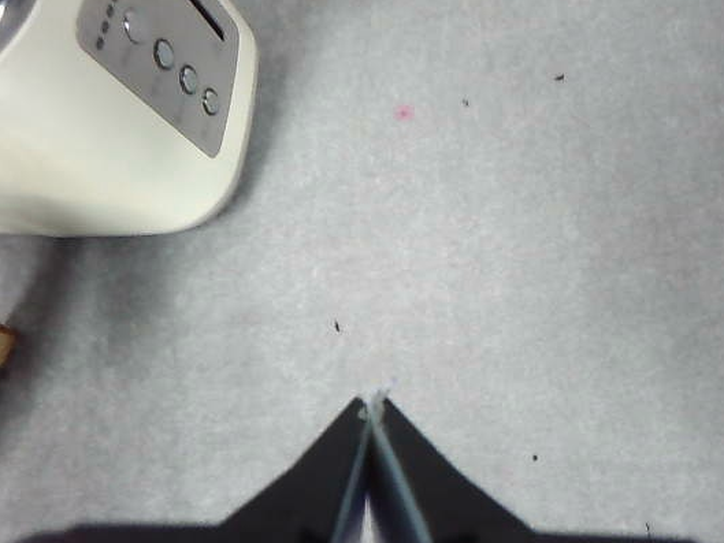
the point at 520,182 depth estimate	337 mm
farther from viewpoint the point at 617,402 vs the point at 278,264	The point at 278,264
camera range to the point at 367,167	368 mm
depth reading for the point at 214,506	339 mm
